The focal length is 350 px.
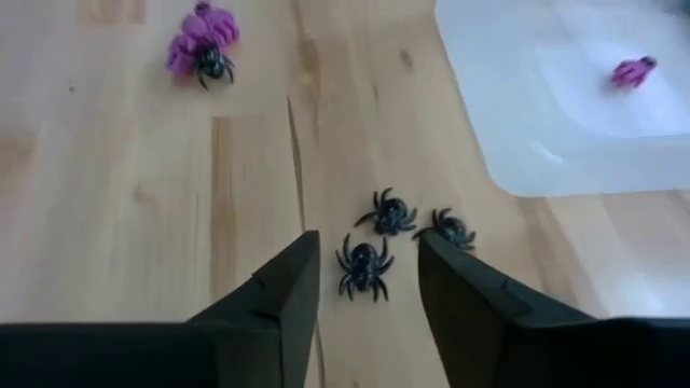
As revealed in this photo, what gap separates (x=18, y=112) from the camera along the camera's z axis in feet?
0.61

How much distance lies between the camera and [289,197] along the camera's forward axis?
0.18 metres

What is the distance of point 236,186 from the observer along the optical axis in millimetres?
180

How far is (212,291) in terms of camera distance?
0.15 metres

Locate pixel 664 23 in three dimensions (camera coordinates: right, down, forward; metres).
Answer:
(0.272, -0.144, 0.293)

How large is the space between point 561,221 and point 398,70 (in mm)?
134

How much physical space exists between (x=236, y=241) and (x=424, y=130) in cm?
12.5

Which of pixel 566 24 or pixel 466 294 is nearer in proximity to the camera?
pixel 466 294

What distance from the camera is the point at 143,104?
0.20m

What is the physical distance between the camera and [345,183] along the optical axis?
0.617ft

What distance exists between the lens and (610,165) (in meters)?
0.21

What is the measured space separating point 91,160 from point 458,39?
24.6cm

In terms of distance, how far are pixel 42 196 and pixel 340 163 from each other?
0.479 ft

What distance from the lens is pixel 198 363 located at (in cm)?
3.6

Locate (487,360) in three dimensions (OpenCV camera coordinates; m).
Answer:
(0.028, 0.032, 0.068)

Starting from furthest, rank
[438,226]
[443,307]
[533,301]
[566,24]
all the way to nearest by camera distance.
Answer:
[566,24], [438,226], [443,307], [533,301]

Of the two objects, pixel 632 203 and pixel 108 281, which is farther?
pixel 632 203
